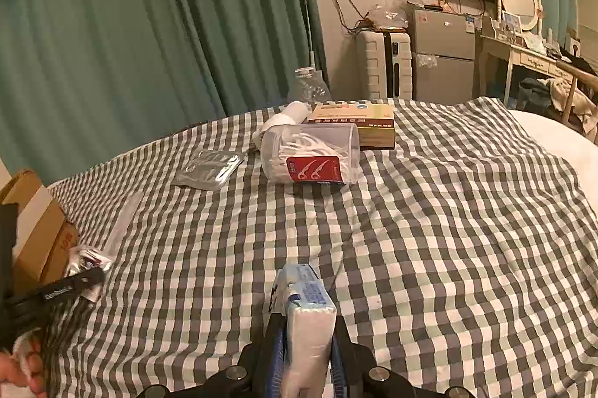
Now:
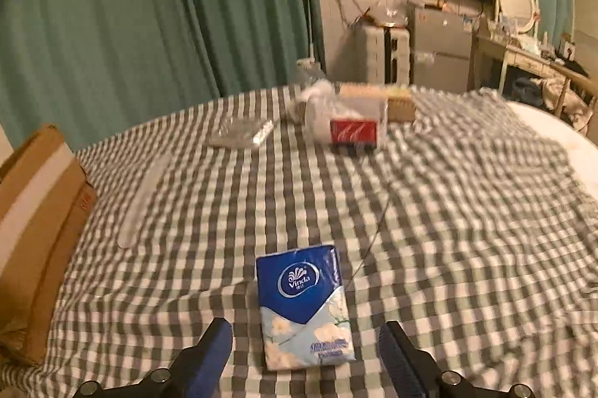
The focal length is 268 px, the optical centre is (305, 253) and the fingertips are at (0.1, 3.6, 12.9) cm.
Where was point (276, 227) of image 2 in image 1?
[224, 290]
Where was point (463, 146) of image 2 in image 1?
[450, 176]
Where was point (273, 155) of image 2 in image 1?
[232, 198]
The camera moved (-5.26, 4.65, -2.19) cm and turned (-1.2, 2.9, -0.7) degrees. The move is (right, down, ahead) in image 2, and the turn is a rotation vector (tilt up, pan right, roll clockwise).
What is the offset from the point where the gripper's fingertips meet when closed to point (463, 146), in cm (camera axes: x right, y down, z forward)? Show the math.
Same point in image 1: (450, 176)
Lens distortion: too large to triangulate
Depth by eye ~ 25.0 cm
Right of the camera ~ 18.0 cm
Down from the camera ~ -12.3 cm
Offset = (right, down, depth) - fingertips = (18.0, -12.3, 25.0) - (0.1, 3.6, 12.9) = (17.9, -15.9, 12.1) cm
Would the fingertips close on that exact spot? no
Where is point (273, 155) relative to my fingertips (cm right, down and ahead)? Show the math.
Same point in image 1: (232, 198)
Lens distortion: small
Corrected for the turn = (232, 198) rotated by (1.2, -2.9, 0.7) degrees = (218, 190)
Shift in x = 218 - 273 = -55 px
Pixels from centre = 218 - 305 = -87 px
Depth = (focal length * move right - pixels from centre * move ahead) / shift = (268 * (-5.26) - (-87) * (-2.19)) / (-55) = (-1409.68 - 190.53) / (-55) = -1600.21 / (-55) = 29.1 cm
Right of the camera ~ -3.8 cm
Down from the camera ~ -11.2 cm
Offset = (right, down, depth) - fingertips = (-3.8, -11.2, 29.1) - (0.1, 3.6, 12.9) = (-3.9, -14.8, 16.2) cm
Would the fingertips close on that exact spot? no
